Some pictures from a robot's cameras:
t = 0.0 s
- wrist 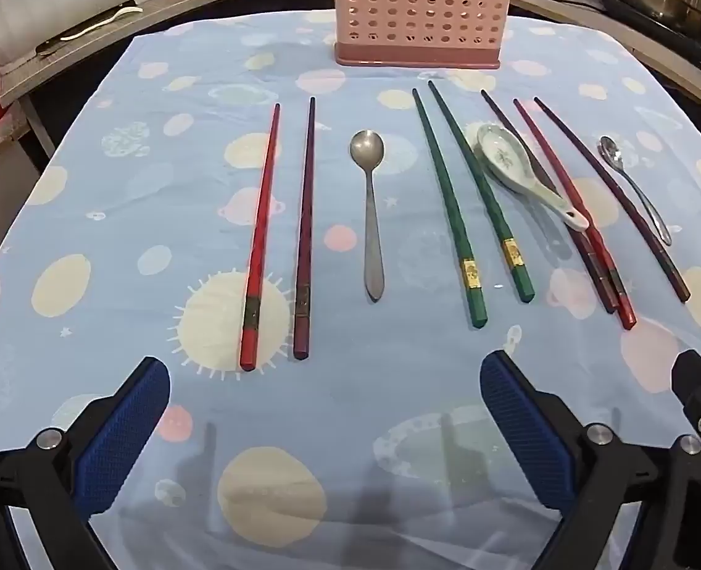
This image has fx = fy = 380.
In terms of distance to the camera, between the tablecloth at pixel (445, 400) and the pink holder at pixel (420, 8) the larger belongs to the pink holder.
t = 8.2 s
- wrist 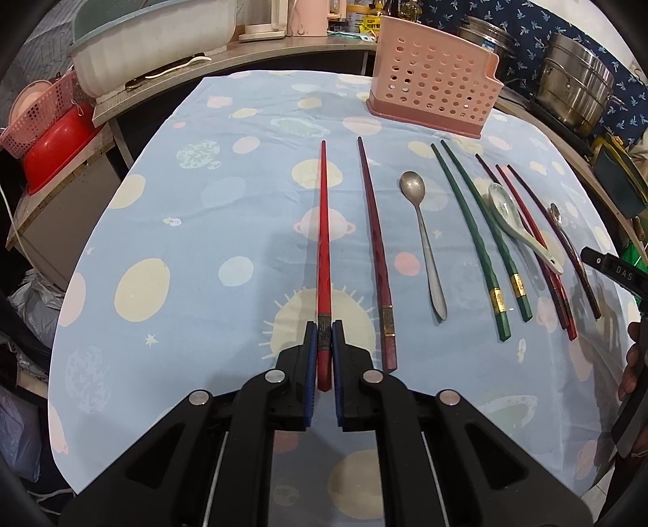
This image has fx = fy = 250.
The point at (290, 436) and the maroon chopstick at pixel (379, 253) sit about 130 millimeters from each other.
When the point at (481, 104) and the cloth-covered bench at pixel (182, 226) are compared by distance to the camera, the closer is the cloth-covered bench at pixel (182, 226).
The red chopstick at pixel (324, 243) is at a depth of 170 millimeters.
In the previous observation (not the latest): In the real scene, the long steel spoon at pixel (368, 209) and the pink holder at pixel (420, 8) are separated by 227 millimeters, point to point.
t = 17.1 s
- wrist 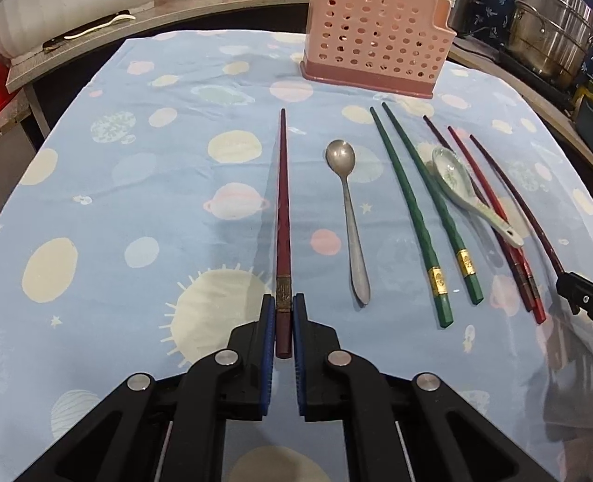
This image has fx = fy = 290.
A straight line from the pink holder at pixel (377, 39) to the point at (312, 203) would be 227 millimeters long.
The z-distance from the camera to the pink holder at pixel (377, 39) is 260 millimeters.
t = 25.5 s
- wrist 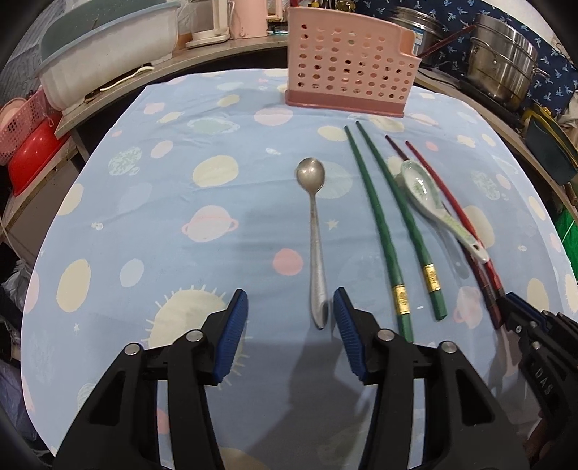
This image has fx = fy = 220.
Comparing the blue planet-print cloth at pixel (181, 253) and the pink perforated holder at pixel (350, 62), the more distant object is the pink perforated holder.
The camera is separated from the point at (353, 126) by 245 millimeters.
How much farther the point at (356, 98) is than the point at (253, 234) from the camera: 100 millimeters.
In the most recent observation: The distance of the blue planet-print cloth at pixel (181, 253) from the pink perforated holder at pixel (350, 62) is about 286 millimeters.
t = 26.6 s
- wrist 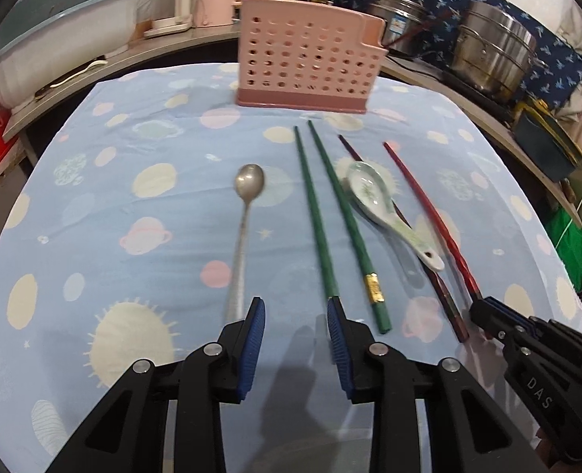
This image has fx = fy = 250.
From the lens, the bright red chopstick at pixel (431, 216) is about 202 millimeters away.
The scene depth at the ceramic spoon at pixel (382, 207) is 195 millimeters.
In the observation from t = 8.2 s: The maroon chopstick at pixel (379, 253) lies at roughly 171 millimeters from the camera.
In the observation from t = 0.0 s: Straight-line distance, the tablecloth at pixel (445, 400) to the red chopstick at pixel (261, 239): 139 millimeters.
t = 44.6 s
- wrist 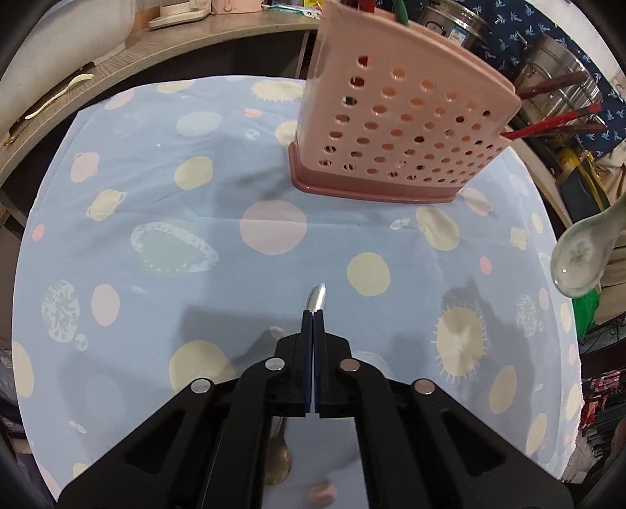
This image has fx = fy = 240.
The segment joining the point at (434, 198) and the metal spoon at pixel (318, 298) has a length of 161 millimeters.
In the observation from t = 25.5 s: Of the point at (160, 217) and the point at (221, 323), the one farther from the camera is the point at (160, 217).
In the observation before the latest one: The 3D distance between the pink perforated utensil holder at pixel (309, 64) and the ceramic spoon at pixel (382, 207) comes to 195 millimeters.
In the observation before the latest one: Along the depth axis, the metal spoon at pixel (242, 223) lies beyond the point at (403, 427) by 138 millimeters.
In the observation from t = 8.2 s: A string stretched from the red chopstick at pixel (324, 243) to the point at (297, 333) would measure 64 millimeters.
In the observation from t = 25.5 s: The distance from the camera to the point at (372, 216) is 167 millimeters.
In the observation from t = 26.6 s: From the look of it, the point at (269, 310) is 142 millimeters from the camera.
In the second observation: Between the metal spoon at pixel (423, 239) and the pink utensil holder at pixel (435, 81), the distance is 228 millimeters.
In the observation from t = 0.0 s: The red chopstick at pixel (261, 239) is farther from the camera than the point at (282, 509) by 83 millimeters.
